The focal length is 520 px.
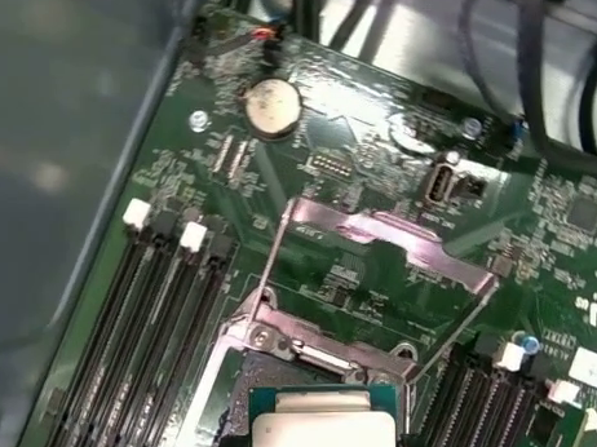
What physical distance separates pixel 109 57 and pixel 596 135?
185mm

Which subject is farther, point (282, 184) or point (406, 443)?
point (282, 184)

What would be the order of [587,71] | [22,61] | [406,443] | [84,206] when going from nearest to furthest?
[22,61] < [406,443] < [84,206] < [587,71]

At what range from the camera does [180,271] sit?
7.21 inches

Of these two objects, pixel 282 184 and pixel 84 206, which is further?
pixel 282 184

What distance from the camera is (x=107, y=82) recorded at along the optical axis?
0.153 meters

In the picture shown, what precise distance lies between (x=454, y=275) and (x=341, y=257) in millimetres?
42

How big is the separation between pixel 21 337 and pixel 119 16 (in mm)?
101

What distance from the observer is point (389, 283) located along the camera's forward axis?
0.619 ft

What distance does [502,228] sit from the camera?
7.54 inches

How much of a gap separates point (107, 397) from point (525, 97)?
0.172 m

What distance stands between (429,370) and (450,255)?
0.141 ft

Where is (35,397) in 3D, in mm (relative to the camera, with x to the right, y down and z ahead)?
(-96, 63, 181)

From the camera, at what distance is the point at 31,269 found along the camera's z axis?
14.9 centimetres

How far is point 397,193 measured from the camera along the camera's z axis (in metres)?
0.191

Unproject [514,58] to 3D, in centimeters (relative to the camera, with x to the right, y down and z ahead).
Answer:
(8.7, -6.6, 21.0)

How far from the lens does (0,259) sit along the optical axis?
0.130 meters

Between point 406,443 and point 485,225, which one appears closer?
point 406,443

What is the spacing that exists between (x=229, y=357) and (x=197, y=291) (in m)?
0.027

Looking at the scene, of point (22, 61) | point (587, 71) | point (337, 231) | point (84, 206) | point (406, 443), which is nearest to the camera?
point (22, 61)

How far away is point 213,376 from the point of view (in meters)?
0.183

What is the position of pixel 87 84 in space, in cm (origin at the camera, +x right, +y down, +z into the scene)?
(-5.8, -3.8, 14.2)

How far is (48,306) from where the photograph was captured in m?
0.169
